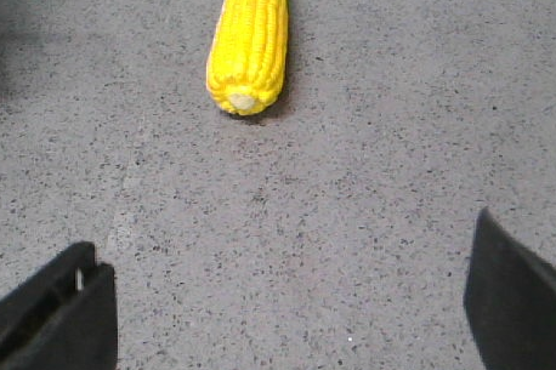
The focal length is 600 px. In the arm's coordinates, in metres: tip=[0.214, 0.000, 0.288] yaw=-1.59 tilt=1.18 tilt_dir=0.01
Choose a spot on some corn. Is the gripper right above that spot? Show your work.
Corn: at (245, 64)
Where the gripper would land: below the image
Offset right in the image ≈ -0.034 m
Offset up in the image ≈ 0.235 m
Image right, in the arm's axes = (cos(yaw), sin(yaw)) = (cos(-1.59), sin(-1.59)) = (-0.019, -1.000)
Image up, in the arm's axes = (-sin(yaw), cos(yaw)) = (1.000, -0.019)
Move = offset right × image right + offset up × image up = -0.034 × (-0.019, -1.000) + 0.235 × (1.000, -0.019) = (0.236, 0.030) m
New position = tip + move = (0.214, 0.000) + (0.236, 0.030) = (0.450, 0.030) m
Length of the move = √(0.236² + 0.030²) = 0.238 m
Lined up (within 0.02 m)? 0.238 ≥ 0.02, so no
